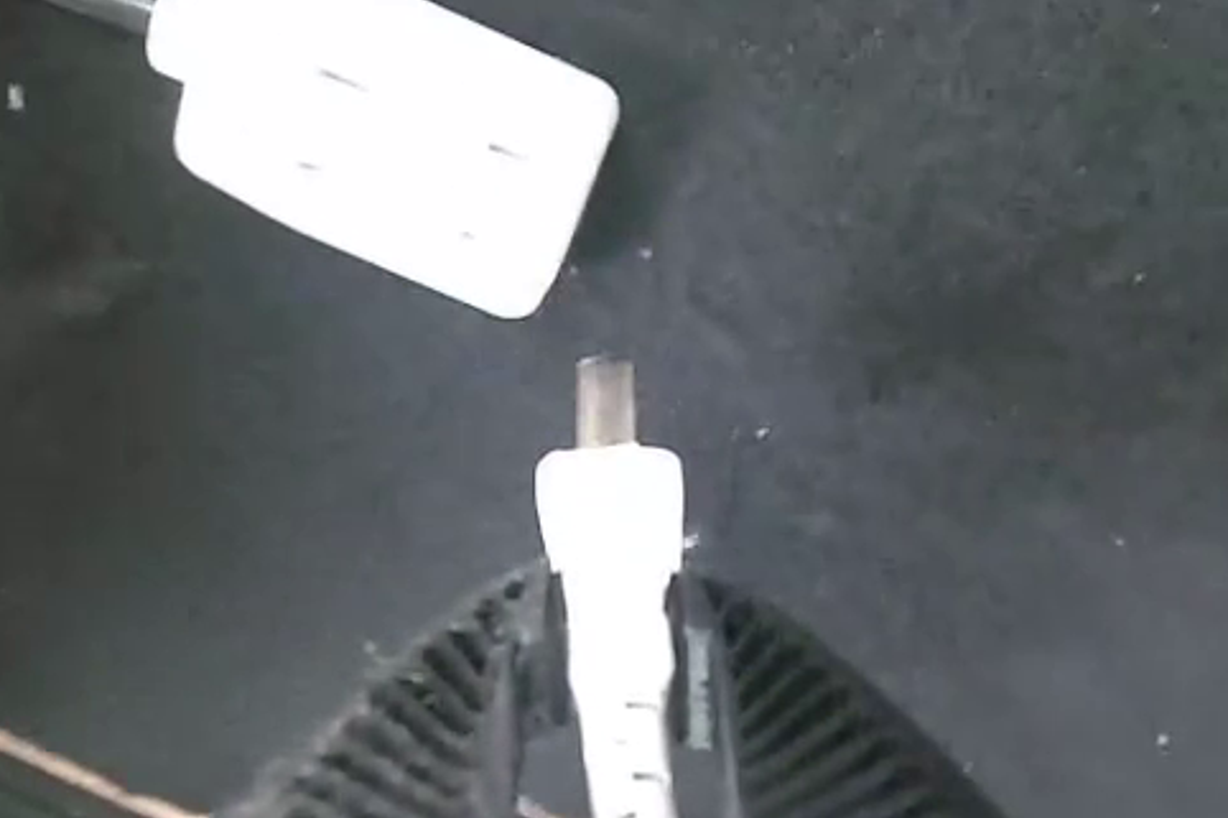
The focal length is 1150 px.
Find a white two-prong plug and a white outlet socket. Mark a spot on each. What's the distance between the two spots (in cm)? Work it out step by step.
White two-prong plug: at (615, 523), depth: about 12.9 cm
White outlet socket: at (380, 123), depth: about 14.0 cm
Offset across the image: about 5.6 cm
Depth offset = 14.0 - 12.9 = 1.1 cm
Distance = sqrt(offset across the image^2 + depth offset^2) = sqrt(5.6^2 + 1.1^2) = 5.7 cm
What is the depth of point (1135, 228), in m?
0.156
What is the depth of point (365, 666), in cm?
20.7
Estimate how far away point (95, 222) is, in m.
0.167
